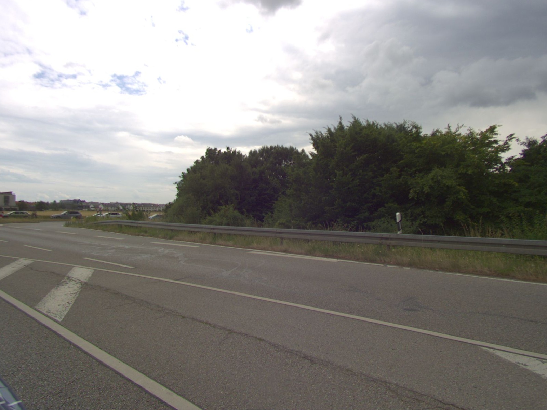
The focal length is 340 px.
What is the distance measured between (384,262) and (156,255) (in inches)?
269

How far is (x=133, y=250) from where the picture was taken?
12162 mm

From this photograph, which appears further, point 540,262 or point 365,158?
point 365,158

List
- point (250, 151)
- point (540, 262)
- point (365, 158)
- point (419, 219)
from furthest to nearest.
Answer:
point (250, 151) → point (365, 158) → point (419, 219) → point (540, 262)

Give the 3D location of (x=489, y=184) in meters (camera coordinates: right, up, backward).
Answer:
(9.97, 0.93, -16.26)

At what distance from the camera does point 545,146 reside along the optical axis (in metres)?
16.8

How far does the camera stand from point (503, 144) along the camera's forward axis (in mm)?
16744

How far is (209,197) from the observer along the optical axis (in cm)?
2594

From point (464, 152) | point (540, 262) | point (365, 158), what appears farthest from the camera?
point (365, 158)

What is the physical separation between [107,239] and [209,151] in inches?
1044

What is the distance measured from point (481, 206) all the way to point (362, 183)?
18.4ft

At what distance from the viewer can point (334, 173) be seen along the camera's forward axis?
59.4 feet

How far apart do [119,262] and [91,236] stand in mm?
11610

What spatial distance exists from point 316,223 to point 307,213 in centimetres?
111

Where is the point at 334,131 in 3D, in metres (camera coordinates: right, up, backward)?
(3.83, 4.51, -21.71)

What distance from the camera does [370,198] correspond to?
17.5 m

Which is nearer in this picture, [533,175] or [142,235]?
[533,175]

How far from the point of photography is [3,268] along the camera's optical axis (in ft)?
27.7

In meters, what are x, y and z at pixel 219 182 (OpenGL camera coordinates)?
(-3.98, 1.60, -25.14)

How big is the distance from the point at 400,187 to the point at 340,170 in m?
3.76

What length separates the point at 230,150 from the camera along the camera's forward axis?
4294cm

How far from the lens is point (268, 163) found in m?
36.9

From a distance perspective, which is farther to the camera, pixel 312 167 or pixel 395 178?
pixel 312 167
